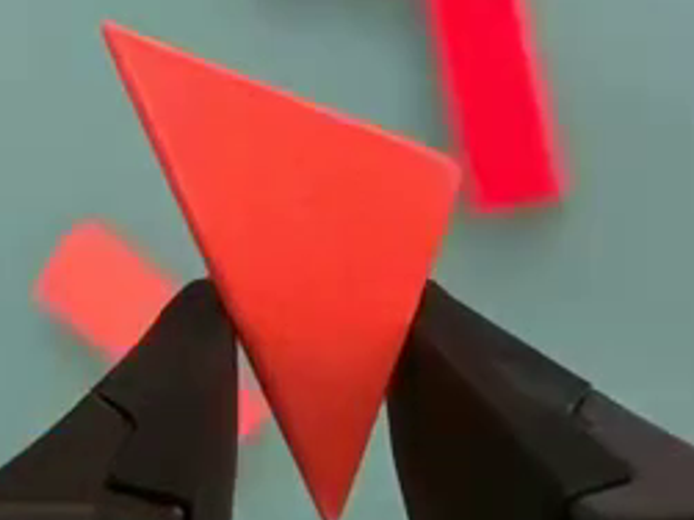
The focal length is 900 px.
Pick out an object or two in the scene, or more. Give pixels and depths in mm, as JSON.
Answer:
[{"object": "orange triangle block", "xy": [291, 222], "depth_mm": 97}]

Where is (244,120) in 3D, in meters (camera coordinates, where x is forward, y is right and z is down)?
(0.096, -0.011, -0.015)

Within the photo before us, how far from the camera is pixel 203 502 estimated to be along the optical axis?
69mm

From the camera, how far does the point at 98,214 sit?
0.348 m

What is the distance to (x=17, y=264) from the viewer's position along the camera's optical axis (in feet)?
1.171

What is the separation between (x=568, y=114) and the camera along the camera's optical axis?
1.008 feet

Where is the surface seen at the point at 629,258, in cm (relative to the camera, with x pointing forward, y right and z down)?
(30.4, 9.0, -0.1)

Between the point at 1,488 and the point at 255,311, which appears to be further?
the point at 255,311

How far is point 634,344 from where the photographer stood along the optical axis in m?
0.304

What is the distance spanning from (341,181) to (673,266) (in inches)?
8.94

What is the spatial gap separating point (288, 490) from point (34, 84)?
18.9cm

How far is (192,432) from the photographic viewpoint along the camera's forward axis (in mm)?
70

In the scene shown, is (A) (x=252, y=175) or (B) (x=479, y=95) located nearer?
(A) (x=252, y=175)

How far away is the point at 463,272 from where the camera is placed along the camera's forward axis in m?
0.316

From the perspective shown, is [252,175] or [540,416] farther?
[252,175]

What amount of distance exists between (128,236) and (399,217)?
26.1cm

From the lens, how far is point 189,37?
338 millimetres

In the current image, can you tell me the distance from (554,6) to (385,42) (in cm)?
5.8
